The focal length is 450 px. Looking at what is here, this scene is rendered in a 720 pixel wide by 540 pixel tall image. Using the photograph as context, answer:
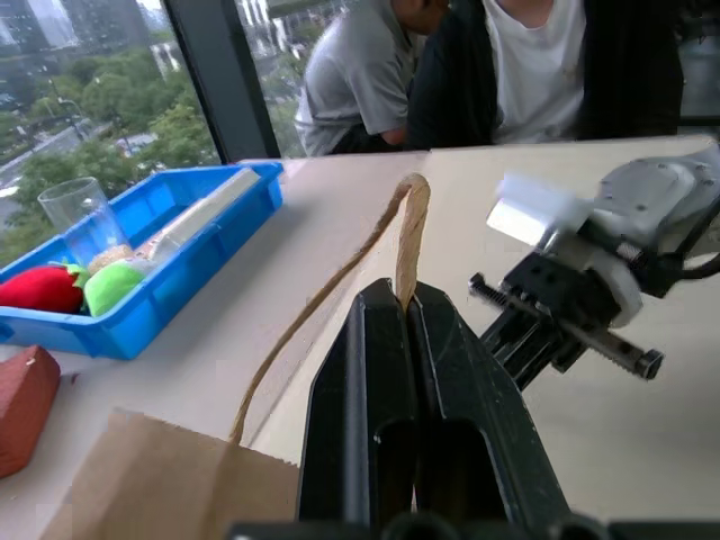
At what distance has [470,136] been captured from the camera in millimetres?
874

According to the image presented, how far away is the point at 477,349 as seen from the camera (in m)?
0.070

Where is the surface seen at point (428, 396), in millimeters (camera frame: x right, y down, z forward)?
(10, 18, 63)

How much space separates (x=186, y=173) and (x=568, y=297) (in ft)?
2.044

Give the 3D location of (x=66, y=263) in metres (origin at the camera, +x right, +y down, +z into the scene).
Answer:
(-0.340, -0.009, 0.521)

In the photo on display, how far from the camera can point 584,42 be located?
31.22 inches

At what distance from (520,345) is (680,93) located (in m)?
0.871

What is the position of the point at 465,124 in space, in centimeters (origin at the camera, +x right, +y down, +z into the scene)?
(20.5, -28.5, 86.7)

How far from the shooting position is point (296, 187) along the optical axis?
717 millimetres

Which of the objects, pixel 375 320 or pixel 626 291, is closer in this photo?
pixel 375 320

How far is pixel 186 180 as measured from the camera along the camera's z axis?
2.279 ft

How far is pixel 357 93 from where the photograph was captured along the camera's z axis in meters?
1.096

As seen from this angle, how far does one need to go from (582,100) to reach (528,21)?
6.84 inches

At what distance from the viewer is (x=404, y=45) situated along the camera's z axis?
1.109 meters

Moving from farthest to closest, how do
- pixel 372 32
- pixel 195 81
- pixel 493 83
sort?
1. pixel 195 81
2. pixel 372 32
3. pixel 493 83

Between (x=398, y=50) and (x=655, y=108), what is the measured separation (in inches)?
22.80

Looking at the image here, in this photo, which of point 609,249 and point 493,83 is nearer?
point 609,249

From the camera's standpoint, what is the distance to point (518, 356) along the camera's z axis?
0.218 m

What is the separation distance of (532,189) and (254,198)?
427 millimetres

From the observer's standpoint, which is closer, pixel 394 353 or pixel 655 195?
pixel 394 353

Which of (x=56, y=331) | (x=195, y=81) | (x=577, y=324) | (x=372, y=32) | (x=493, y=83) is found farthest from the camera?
(x=195, y=81)

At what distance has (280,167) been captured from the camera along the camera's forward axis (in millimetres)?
630
